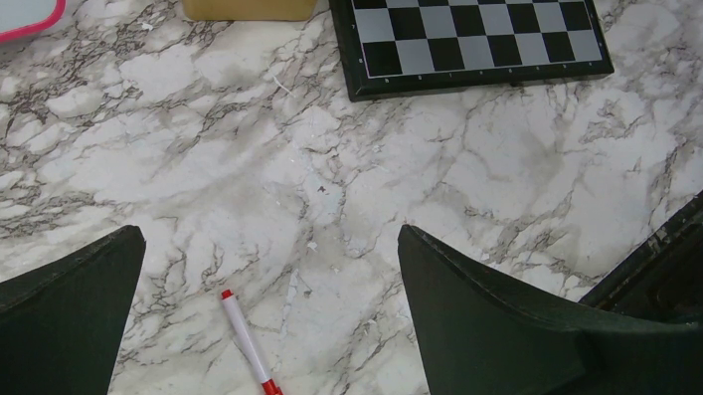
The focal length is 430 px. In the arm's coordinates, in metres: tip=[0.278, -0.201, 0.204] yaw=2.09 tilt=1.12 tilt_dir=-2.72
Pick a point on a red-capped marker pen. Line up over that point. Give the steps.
Red-capped marker pen: at (248, 344)
Where the gripper would land: (228, 263)
Error right in the image ≈ 0.016 m
Error up in the image ≈ -0.059 m
Image right, in the arm's axes = (cos(yaw), sin(yaw)) = (cos(2.09), sin(2.09)) = (-0.496, 0.868)
Image up, in the arm's axes = (-sin(yaw), cos(yaw)) = (-0.868, -0.496)
Move = error right × image right + error up × image up = 0.016 × (-0.496, 0.868) + (-0.059) × (-0.868, -0.496) = (0.043, 0.043) m
Goal = tip + move = (0.278, -0.201) + (0.043, 0.043) = (0.321, -0.158) m
Distance to move = √(0.043² + 0.043²) = 0.061 m
Lined up already (within 0.02 m)? 0.061 ≥ 0.02, so no
